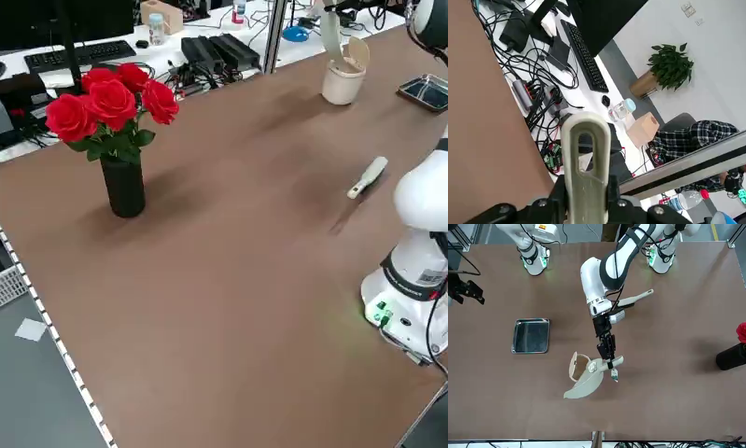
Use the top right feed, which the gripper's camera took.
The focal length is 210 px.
is the point at 706,105 nearer to camera compared to the point at 494,28
(Y/N) N
The point at 705,27 — depth? 9.4 feet
Estimate the camera's range to the point at 459,5. 2.2 feet
Using depth, how far is the point at 494,28 from the point at 705,27? 9.7 feet
Distance of the point at 684,51 from the lens? 10.0 feet
What's the depth of the point at 483,195 in this frame? 1.4 feet
